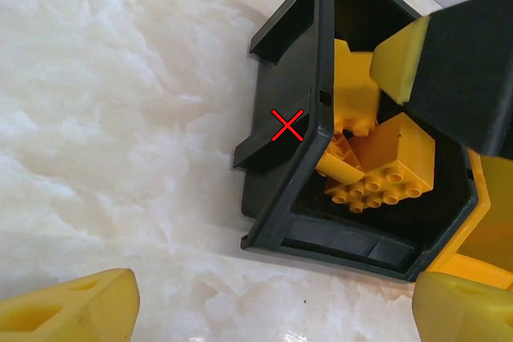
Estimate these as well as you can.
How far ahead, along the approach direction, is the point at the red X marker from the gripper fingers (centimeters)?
Approx. 7.9 cm
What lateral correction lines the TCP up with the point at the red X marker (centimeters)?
Right 0.5 cm
